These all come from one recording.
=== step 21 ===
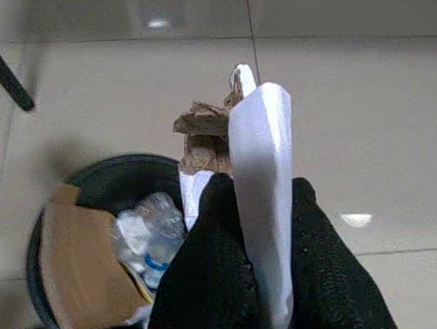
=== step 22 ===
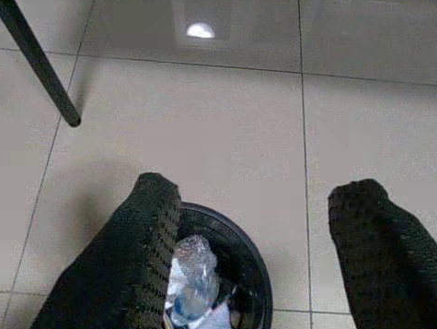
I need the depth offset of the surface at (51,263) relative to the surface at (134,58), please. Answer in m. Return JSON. {"estimate_m": -0.183}
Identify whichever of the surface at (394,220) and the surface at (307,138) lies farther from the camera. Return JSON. {"estimate": "surface at (307,138)"}
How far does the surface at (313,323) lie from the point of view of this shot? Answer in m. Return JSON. {"estimate_m": 0.672}
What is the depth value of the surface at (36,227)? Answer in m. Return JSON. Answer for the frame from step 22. {"estimate_m": 0.719}
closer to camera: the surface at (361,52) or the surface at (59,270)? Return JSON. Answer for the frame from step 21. {"estimate": "surface at (59,270)"}
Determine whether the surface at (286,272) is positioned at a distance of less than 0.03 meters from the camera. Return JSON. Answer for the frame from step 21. {"estimate": false}
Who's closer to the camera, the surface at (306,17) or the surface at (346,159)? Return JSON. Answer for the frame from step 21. {"estimate": "surface at (346,159)"}
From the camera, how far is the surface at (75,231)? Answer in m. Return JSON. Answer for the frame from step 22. {"estimate_m": 0.718}
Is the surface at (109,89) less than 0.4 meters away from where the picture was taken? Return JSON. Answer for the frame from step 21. {"estimate": false}
